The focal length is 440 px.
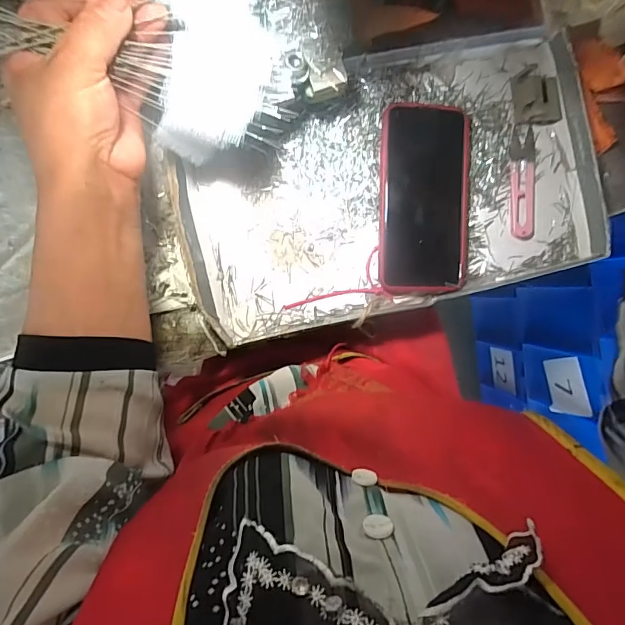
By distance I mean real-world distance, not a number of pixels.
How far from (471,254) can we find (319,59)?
0.212 meters

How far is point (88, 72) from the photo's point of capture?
9.52 inches

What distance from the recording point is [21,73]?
0.242 metres

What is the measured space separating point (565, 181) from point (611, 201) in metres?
0.056

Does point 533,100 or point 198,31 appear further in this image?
point 533,100

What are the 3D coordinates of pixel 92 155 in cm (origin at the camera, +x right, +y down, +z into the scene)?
(-12.3, -8.8, 24.8)

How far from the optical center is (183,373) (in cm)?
36.7

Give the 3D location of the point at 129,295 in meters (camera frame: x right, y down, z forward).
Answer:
(-0.116, -0.011, 0.284)

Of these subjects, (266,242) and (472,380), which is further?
(472,380)

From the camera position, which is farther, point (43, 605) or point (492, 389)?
point (492, 389)

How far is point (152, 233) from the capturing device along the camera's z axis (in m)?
0.378

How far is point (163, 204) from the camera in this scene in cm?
37.7

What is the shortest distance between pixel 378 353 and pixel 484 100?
0.255m

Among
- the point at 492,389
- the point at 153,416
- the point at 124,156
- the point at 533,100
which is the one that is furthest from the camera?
the point at 492,389

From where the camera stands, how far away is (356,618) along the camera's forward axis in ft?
0.463

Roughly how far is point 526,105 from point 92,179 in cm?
35.9

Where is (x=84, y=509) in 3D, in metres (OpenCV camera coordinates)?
(-0.120, 0.103, 0.237)

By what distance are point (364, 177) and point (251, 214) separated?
0.105m

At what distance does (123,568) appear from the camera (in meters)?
0.202

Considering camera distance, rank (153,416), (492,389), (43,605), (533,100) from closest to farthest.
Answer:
(43,605)
(153,416)
(533,100)
(492,389)

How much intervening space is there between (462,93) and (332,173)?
143 millimetres

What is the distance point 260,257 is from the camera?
0.382 metres

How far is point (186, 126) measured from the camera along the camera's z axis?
1.018ft
